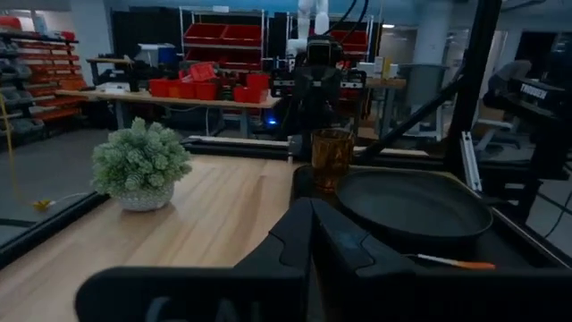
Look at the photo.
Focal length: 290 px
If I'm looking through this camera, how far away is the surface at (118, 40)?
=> 4.00 m or so.
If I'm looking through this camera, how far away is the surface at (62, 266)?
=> 0.33 m or so.
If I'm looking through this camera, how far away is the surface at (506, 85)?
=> 0.67 m or so.
